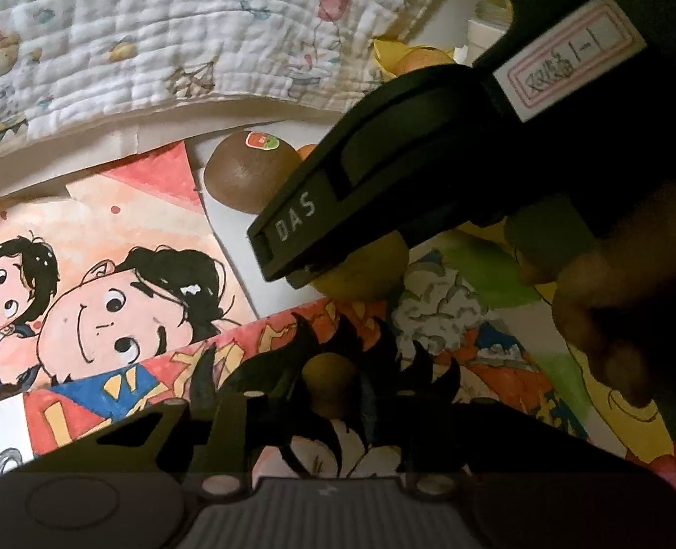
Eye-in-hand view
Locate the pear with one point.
(365, 268)
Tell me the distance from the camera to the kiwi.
The kiwi has a depth from the camera of 8.5 inches.
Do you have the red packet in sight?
No
